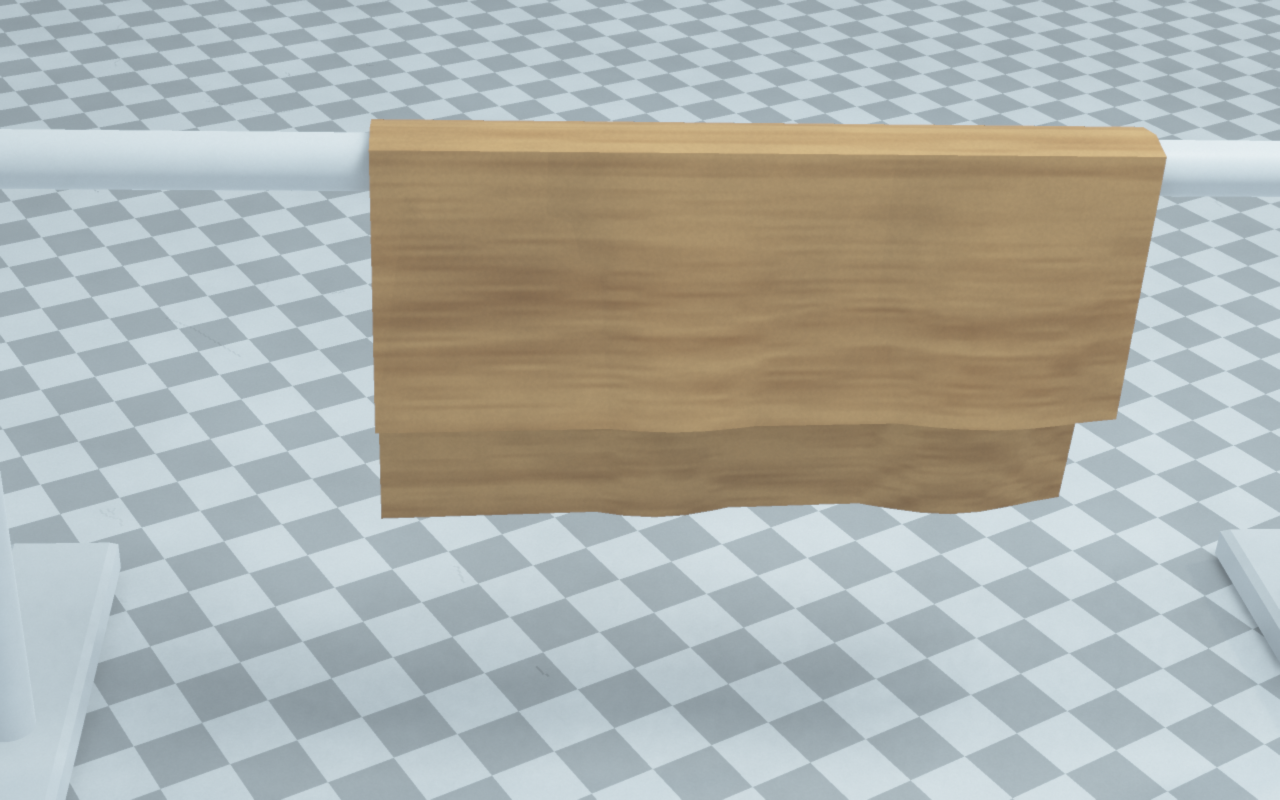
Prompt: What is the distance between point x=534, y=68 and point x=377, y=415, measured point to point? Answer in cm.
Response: Approximately 50.7 centimetres.

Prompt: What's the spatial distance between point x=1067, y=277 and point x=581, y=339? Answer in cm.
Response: Approximately 10.8 centimetres.

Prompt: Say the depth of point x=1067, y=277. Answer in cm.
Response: Approximately 42.7 centimetres.

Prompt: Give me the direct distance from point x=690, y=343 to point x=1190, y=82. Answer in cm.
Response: Approximately 58.5 centimetres.

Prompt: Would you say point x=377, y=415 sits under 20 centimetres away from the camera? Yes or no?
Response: No.

